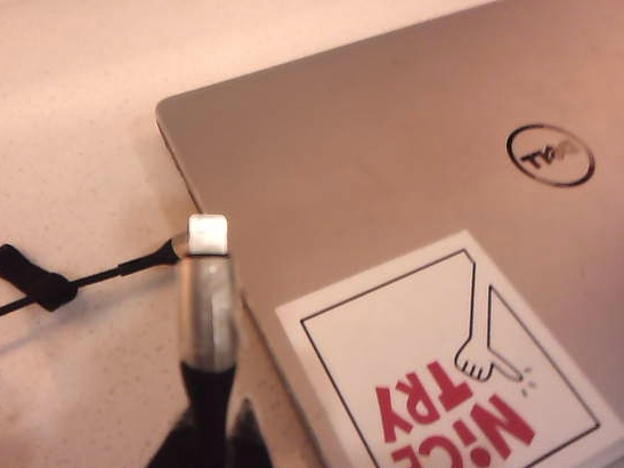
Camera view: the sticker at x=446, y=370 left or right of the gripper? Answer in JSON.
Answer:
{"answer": "right"}
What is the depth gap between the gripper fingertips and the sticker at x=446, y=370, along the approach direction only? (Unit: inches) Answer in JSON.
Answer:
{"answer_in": 2.8}
